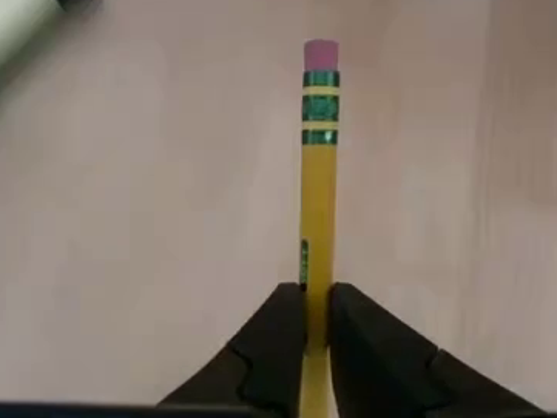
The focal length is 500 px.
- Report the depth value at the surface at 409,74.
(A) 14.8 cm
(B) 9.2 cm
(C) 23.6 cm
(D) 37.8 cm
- (C) 23.6 cm
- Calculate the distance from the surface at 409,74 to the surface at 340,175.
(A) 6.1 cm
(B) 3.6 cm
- (A) 6.1 cm
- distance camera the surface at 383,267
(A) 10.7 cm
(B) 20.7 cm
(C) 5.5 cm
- (B) 20.7 cm
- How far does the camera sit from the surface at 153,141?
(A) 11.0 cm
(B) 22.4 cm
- (B) 22.4 cm
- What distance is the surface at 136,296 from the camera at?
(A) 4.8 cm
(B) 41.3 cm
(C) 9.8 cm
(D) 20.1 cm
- (D) 20.1 cm
